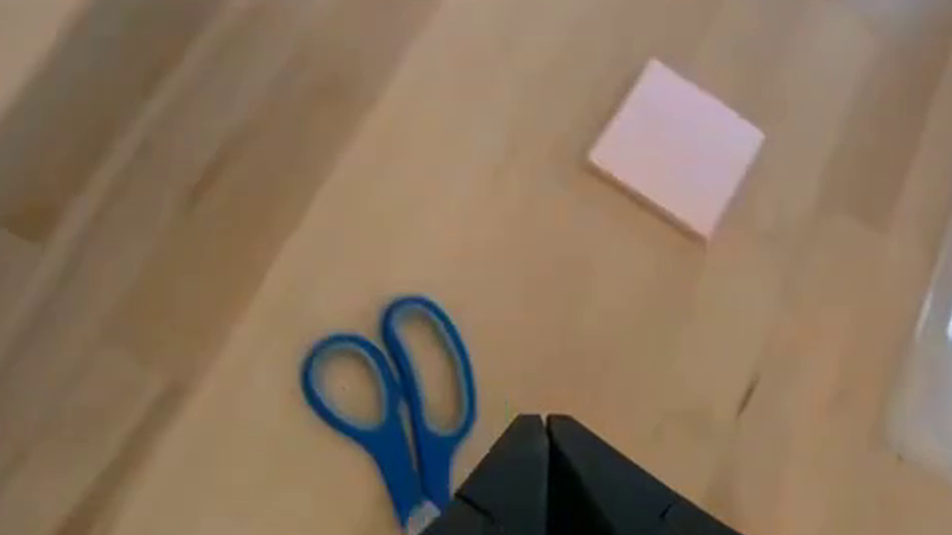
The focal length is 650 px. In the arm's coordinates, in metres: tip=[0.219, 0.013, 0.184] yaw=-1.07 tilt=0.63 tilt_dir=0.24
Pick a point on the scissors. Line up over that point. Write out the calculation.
Scissors: pixel (393, 417)
Going straight down, the gripper lands at: (423, 487)
Error right in the picture ≈ -0.015 m
Error up in the picture ≈ 0.030 m
Picture right, in the arm's axes = (cos(yaw), sin(yaw)) = (cos(-1.07), sin(-1.07)) = (0.480, -0.877)
Picture up, in the arm's axes = (-sin(yaw), cos(yaw)) = (0.877, 0.480)
Move = error right · picture right + error up · picture up = -0.015 · (0.480, -0.877) + 0.030 · (0.877, 0.480) = (0.019, 0.028) m
Target = tip + move = (0.219, 0.013) + (0.019, 0.028) = (0.238, 0.041) m
Distance to move = √(0.019² + 0.028²) = 0.034 m
Lined up to begin with (within 0.02 m)? 0.034 ≥ 0.02, so no
